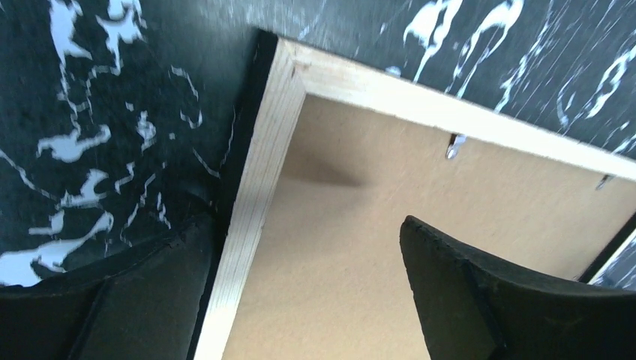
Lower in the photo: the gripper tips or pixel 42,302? pixel 42,302
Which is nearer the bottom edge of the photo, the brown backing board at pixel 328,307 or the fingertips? the brown backing board at pixel 328,307
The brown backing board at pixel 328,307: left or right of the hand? right
